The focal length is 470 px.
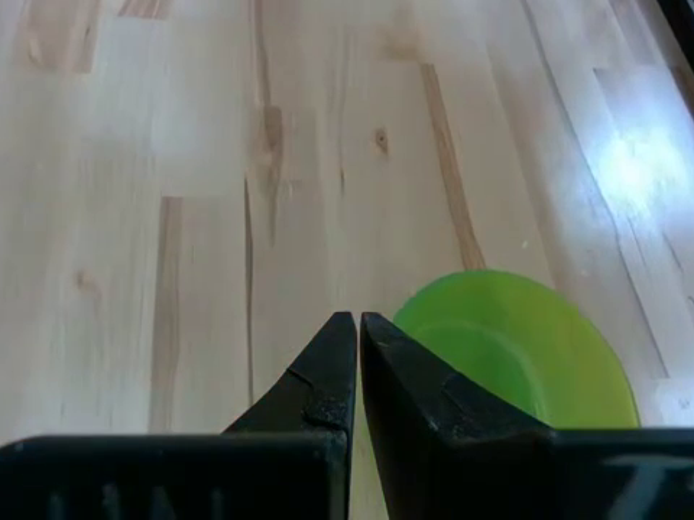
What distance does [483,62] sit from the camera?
33.7cm

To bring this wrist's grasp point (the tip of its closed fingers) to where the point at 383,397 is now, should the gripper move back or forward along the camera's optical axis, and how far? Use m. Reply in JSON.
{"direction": "back", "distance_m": 0.025}

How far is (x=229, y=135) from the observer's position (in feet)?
0.869

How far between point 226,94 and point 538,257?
20.5cm

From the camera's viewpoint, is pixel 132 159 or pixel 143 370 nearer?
pixel 143 370

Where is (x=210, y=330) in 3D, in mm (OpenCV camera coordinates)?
(-64, 33, 218)

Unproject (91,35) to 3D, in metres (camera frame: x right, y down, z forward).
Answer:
(-0.153, -0.135, 0.272)

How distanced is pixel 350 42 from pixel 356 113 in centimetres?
6.1

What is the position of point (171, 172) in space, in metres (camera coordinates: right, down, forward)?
(-0.094, -0.047, 0.247)

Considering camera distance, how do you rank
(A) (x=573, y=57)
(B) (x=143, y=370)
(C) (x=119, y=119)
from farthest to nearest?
(A) (x=573, y=57), (C) (x=119, y=119), (B) (x=143, y=370)

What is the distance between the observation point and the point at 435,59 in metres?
0.328

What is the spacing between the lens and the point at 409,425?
2.79 inches

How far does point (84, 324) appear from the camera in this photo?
8.14 inches

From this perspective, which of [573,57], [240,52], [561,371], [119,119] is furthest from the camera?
[573,57]

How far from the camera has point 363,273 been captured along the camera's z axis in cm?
24.8

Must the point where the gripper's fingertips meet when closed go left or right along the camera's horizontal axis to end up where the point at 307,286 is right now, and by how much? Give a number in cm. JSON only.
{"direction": "left", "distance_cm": 2.5}

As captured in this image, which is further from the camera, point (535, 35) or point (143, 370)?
point (535, 35)

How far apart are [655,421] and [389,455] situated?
23.1 centimetres

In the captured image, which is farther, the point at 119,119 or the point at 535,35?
the point at 535,35

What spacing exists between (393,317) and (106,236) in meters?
0.146

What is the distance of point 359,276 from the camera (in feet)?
0.809

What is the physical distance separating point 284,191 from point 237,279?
57 millimetres

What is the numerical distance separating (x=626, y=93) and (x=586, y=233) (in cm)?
13.9

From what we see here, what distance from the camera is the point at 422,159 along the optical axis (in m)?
0.288

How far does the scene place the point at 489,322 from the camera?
234 mm

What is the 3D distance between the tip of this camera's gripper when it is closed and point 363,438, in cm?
12.1

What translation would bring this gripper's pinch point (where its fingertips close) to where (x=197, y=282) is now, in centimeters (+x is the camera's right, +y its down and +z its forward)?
(-7.7, -0.7, 11.7)
